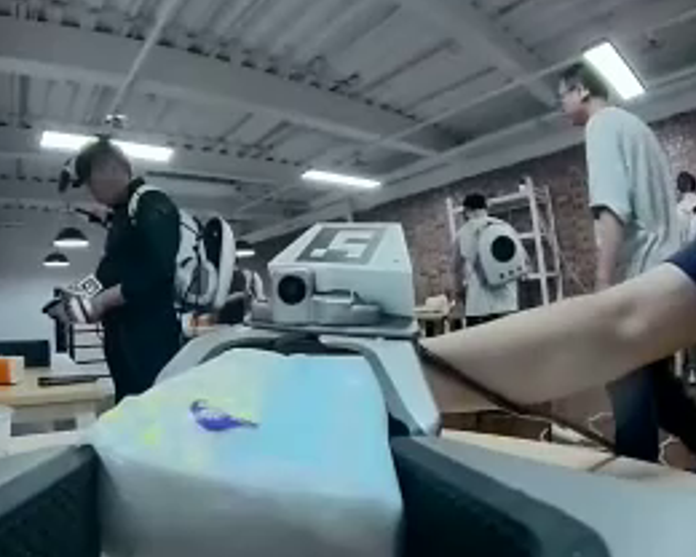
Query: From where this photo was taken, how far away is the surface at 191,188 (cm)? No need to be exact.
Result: 441 cm
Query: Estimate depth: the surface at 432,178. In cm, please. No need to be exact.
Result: 497 cm
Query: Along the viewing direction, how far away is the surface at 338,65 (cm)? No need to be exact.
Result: 326 cm
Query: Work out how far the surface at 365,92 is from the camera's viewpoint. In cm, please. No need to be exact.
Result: 375 cm
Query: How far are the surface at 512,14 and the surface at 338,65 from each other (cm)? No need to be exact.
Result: 145 cm
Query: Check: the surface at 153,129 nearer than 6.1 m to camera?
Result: yes
